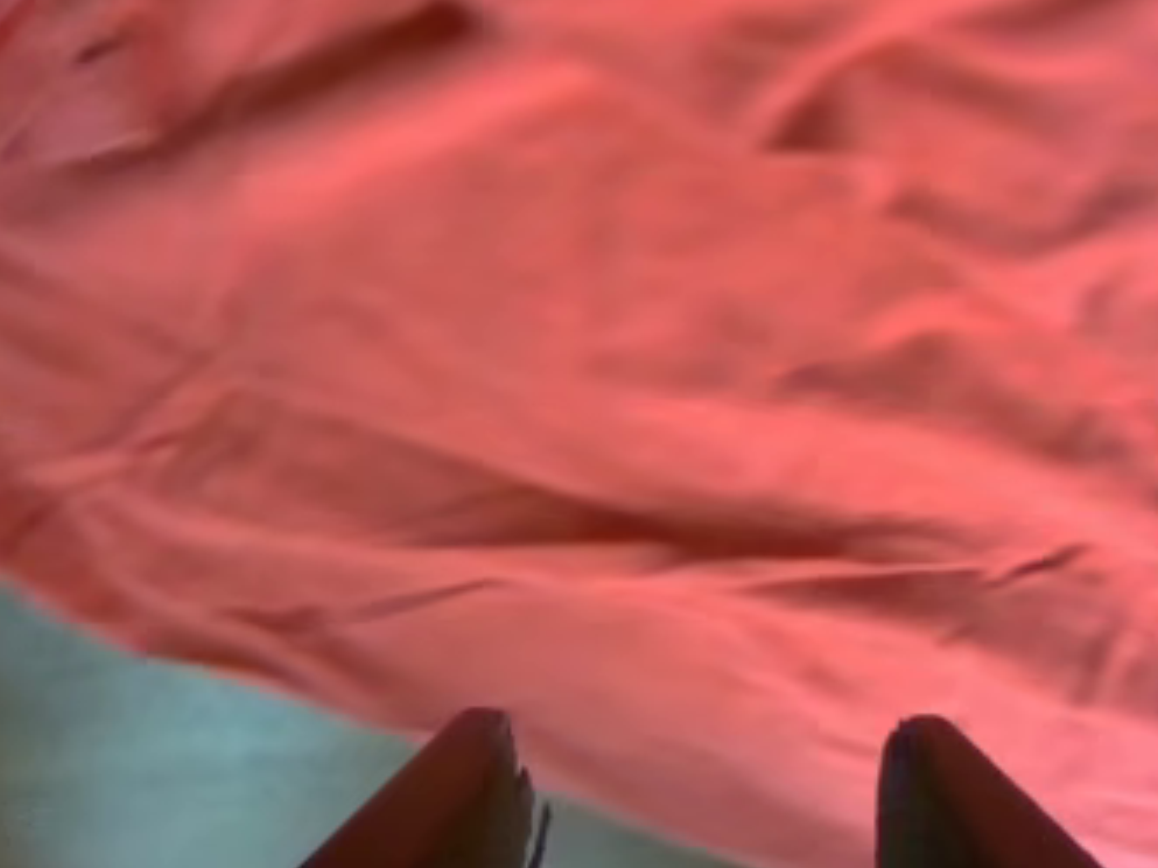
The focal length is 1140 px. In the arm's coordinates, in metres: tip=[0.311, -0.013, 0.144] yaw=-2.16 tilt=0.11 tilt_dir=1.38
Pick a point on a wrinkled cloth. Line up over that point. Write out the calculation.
Wrinkled cloth: at (813, 253)
Spot straight below the gripper: (777, 188)
Error right in the image ~ 0.009 m
Error up in the image ~ -0.013 m
Image right, in the arm's axes = (cos(yaw), sin(yaw)) = (cos(-2.16), sin(-2.16)) = (-0.556, -0.831)
Image up, in the arm's axes = (-sin(yaw), cos(yaw)) = (0.831, -0.556)
Move = error right * image right + error up * image up = 0.009 * (-0.556, -0.831) + (-0.013) * (0.831, -0.556) = (-0.016, 0.000) m
New position = tip + move = (0.311, -0.013) + (-0.016, 0.000) = (0.295, -0.013) m
Length of the move = sqrt((-0.016)**2 + 0.000**2) = 0.016 m
Lined up to begin with (within 0.02 m)? 0.016 < 0.02, so yes
